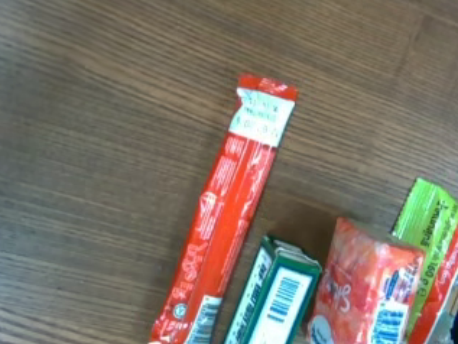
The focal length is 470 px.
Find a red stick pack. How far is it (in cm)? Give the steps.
Location: (184, 325)
Opposite edges: (195, 213), (246, 231)
Size in the image = sqrt((246 - 195)^2 + (231 - 213)^2) = 54 px
Actual size: about 2.8 cm
Depth = focal length * actual size / size in the image = 470 * 2.8 / 54 = 24.4 cm
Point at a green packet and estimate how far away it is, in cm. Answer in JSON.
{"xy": [279, 288], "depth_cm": 22.3}
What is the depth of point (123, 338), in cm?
24.7
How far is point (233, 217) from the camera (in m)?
0.24
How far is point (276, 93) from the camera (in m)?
0.24
